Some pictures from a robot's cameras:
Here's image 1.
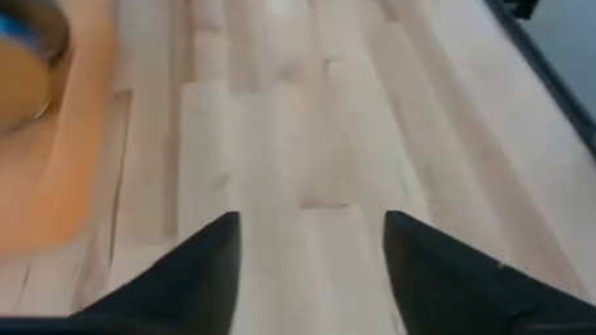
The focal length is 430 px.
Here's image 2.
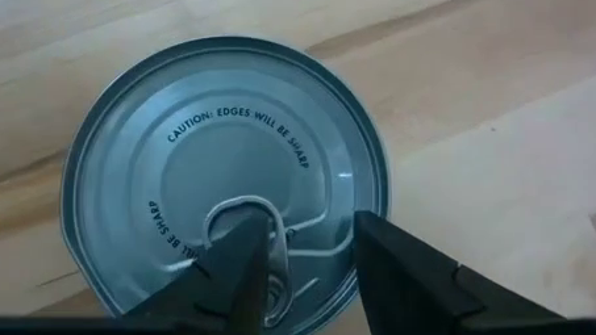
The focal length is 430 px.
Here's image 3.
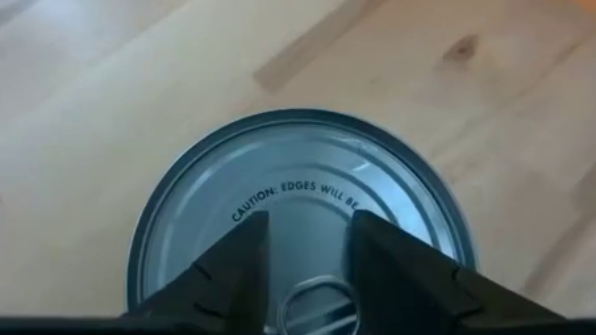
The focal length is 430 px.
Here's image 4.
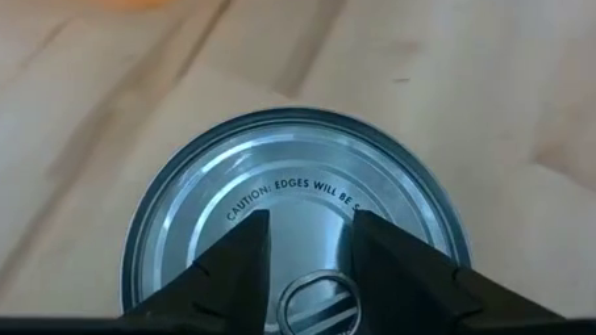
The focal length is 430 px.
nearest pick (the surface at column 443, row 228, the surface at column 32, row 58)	surface at column 443, row 228
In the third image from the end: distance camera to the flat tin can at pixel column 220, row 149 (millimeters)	112
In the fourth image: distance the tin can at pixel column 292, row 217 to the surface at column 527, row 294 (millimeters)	76
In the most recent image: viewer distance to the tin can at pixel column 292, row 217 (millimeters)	113
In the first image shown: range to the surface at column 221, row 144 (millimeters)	339
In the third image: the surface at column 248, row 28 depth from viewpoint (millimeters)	159
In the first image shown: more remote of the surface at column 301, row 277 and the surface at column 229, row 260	surface at column 301, row 277
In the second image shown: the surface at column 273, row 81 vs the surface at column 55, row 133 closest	surface at column 273, row 81
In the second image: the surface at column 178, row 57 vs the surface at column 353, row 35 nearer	surface at column 178, row 57
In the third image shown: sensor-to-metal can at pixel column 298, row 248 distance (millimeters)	110
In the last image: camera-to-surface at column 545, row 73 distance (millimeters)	161
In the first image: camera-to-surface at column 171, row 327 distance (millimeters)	55
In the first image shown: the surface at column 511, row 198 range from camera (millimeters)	313
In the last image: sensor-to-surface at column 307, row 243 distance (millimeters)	111
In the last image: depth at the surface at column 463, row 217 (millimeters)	137
